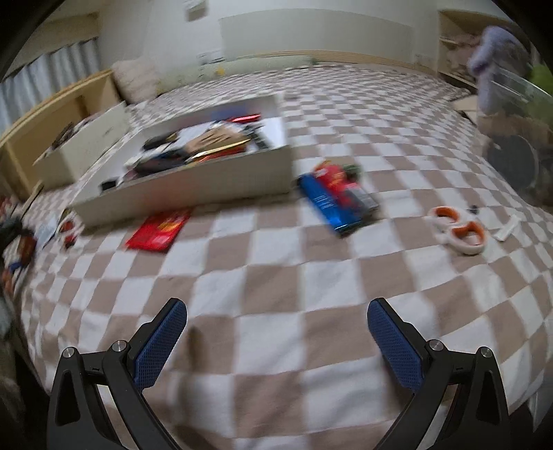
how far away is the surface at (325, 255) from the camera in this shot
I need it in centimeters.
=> 15.0 cm
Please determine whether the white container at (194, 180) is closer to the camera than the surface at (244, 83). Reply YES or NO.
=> YES
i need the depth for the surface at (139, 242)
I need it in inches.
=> 6.9 in
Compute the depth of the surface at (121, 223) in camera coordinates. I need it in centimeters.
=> 21.3 cm
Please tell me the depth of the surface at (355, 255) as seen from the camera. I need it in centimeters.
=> 14.6 cm
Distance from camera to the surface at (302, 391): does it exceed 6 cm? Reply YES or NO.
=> YES
